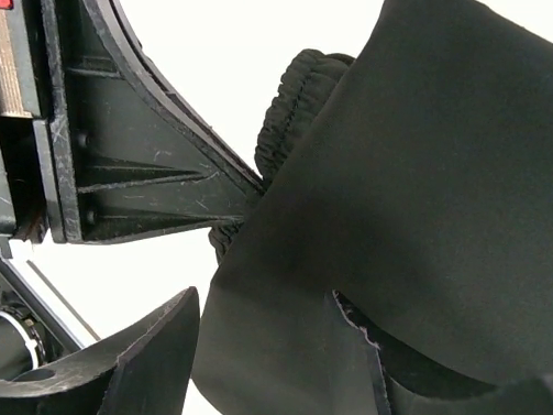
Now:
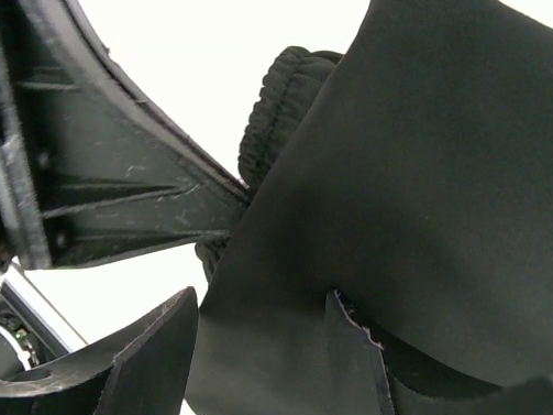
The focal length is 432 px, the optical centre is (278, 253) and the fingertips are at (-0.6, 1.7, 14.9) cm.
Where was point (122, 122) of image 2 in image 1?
[155, 109]
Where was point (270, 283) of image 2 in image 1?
[274, 274]
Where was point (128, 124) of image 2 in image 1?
[160, 111]
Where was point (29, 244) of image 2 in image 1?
[64, 217]
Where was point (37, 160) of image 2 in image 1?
[77, 139]
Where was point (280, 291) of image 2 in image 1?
[283, 281]
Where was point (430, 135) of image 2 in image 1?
[428, 134]
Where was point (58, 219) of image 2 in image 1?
[90, 197]
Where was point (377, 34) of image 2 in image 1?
[386, 39]
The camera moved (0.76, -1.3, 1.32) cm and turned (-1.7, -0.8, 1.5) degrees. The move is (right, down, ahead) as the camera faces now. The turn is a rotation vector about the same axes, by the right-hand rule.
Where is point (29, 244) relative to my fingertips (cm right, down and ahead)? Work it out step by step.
In image 1: (64, 217)
Lens distortion: small
Without the rotation = (64, 217) rotated by (1.7, 0.8, -1.5) degrees = (70, 210)
Parallax in x = 70 - 29 = 41 px
Pixels from centre = 70 - 278 = -208 px
Depth = (focal length * move right - pixels from centre * move ahead) / parallax = (432 * 0.76 - (-208) * 1.32) / 41 = (328.32 - (-274.56)) / 41 = 602.88 / 41 = 14.7 cm
Right of the camera = (x - centre x) * depth / focal length = (29 - 278) * 14.7 / 432 = -8.5 cm
Down from the camera = (y - centre y) * depth / focal length = (244 - 253) * 14.7 / 432 = -0.3 cm
From the fingertips = (right, down, depth) - fingertips = (-8.5, -0.3, 14.7) - (-0.6, 1.7, 14.9) = (-7.9, -2.0, -0.2) cm
Would the fingertips close on that exact spot? no
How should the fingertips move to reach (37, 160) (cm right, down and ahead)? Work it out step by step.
In image 1: (77, 139)
Lens distortion: small
Without the rotation = (77, 139) rotated by (1.7, 0.8, -1.5) degrees = (80, 131)
Parallax in x = 80 - 37 = 43 px
Pixels from centre = 80 - 278 = -198 px
Depth = (focal length * move right - pixels from centre * move ahead) / parallax = (432 * 0.76 - (-198) * 1.32) / 43 = (328.32 - (-261.36)) / 43 = 589.68 / 43 = 13.7 cm
Right of the camera = (x - centre x) * depth / focal length = (37 - 278) * 13.7 / 432 = -7.6 cm
Down from the camera = (y - centre y) * depth / focal length = (160 - 253) * 13.7 / 432 = -2.9 cm
From the fingertips = (right, down, depth) - fingertips = (-7.6, -2.9, 13.7) - (-0.6, 1.7, 14.9) = (-7.0, -4.6, -1.2) cm
Would the fingertips close on that exact spot? no
